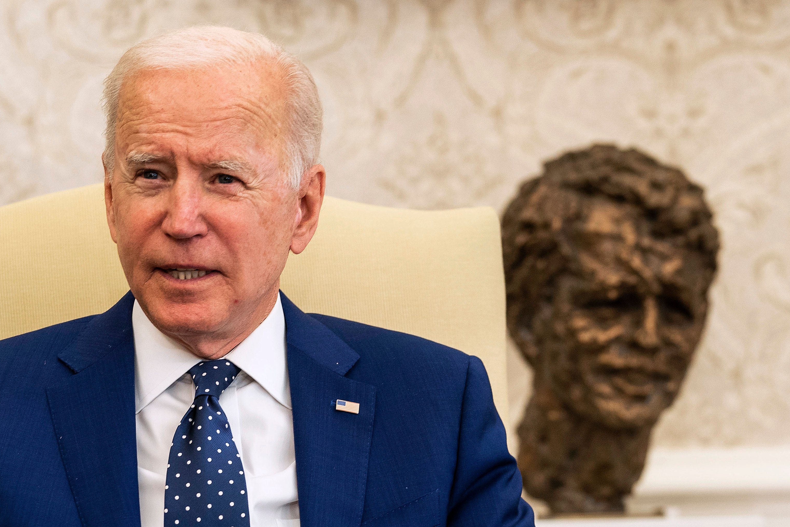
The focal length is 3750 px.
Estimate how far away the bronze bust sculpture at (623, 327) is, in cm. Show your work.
Edges: (597, 144), (621, 511)
Physical size ~ 34.9 cm
Size in the image = sqrt((621 - 597)**2 + (511 - 144)**2) = 368 px
Depth = focal length * physical size / size in the image = 3750 * 34.9 / 368 = 355.6 cm
